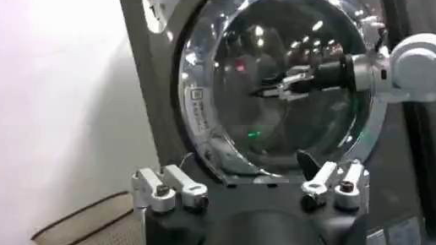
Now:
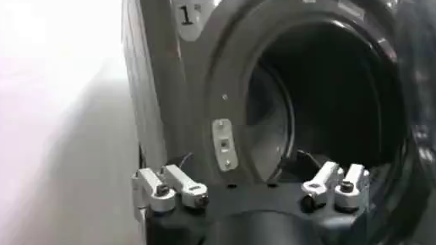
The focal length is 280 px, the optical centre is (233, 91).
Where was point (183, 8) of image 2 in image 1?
[151, 7]
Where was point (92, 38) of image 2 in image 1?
[111, 18]
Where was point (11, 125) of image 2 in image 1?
[53, 96]
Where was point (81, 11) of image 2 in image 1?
out of view
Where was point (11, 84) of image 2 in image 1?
[49, 63]
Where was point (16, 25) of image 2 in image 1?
[48, 12]
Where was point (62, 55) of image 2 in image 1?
[87, 35]
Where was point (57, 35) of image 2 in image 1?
[81, 18]
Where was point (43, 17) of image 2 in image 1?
[68, 3]
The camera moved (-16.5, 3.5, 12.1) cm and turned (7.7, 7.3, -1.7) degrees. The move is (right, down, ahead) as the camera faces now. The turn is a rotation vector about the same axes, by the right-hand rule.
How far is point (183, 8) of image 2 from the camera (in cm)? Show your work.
In image 1: (151, 7)
Lens distortion: small
Corrected for the turn = (151, 7) rotated by (-7.7, -7.3, 1.7) degrees = (116, 41)
Disparity in x = 116 − 183 = -67 px
Pixels from centre = 116 − 233 = -117 px
Depth = (focal length × move right − pixels from centre × move ahead) ÷ disparity = (280 × (-16.5) − (-117) × 12.1) ÷ (-67) = (-4620 − (-1415.7)) ÷ (-67) = -3204.3 ÷ (-67) = 47.8 cm
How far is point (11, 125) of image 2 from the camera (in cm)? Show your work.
In image 1: (53, 96)
Lens distortion: small
Corrected for the turn = (53, 96) rotated by (-7.7, -7.3, 1.7) degrees = (-5, 130)
Disparity in x = -5 − 11 = -16 px
Pixels from centre = -5 − 233 = -238 px
Depth = (focal length × move right − pixels from centre × move ahead) ÷ disparity = (280 × (-16.5) − (-238) × 12.1) ÷ (-16) = (-4620 − (-2879.8)) ÷ (-16) = -1740.2 ÷ (-16) = 108.8 cm
